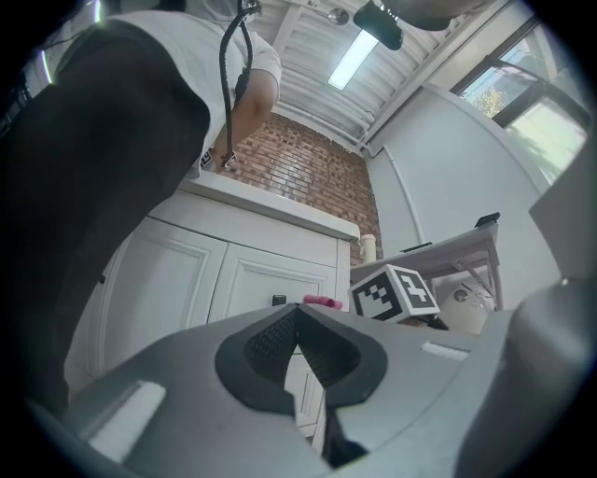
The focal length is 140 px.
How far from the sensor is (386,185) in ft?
4.77

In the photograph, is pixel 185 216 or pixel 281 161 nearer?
pixel 185 216

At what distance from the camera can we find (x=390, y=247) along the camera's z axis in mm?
1241

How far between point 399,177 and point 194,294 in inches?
72.00

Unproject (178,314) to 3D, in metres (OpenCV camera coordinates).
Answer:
(-0.238, 0.152, 0.206)

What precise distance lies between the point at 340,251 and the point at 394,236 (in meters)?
1.16

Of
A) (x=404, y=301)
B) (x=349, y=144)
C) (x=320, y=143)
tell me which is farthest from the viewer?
(x=349, y=144)

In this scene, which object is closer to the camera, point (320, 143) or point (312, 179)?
point (312, 179)

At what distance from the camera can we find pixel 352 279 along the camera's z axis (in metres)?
0.84

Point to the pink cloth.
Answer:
(322, 302)

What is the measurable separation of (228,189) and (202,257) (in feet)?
0.54

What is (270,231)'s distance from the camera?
348 millimetres

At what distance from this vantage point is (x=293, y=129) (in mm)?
1411

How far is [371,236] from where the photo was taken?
77.5 cm

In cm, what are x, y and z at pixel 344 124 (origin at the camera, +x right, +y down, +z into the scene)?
(67.6, -168.6, 172.8)

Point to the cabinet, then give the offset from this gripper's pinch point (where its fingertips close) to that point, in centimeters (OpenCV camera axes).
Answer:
[233,280], offset (-14.6, 3.8, 16.3)

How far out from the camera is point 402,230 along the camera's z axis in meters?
1.17

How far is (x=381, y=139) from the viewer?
163.3 cm

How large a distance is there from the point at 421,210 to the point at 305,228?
126.3 cm
